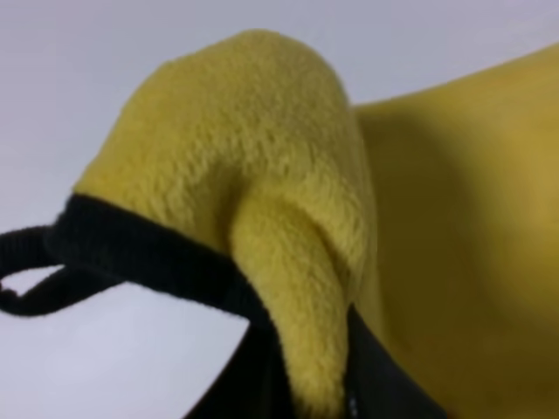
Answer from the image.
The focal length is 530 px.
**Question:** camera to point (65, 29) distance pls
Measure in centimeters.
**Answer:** It's about 26.6 cm away.

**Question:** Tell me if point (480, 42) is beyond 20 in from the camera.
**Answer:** nope

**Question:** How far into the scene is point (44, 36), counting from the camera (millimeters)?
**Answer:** Roughly 267 mm from the viewpoint.

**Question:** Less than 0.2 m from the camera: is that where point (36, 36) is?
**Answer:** nope

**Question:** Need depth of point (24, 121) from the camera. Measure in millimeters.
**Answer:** Approximately 264 mm.

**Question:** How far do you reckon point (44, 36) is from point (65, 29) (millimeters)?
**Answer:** 12 mm

